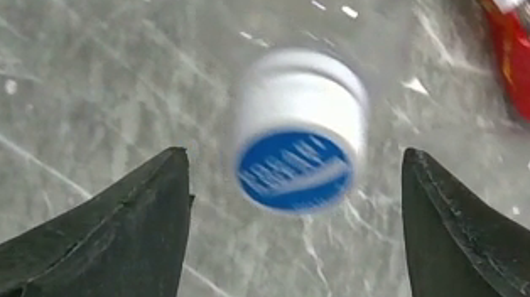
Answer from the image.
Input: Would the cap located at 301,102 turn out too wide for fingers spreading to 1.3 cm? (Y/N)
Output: Y
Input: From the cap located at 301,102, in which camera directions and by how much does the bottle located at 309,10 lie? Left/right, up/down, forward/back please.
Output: 0.1 cm right, 2.1 cm up and 2.8 cm forward
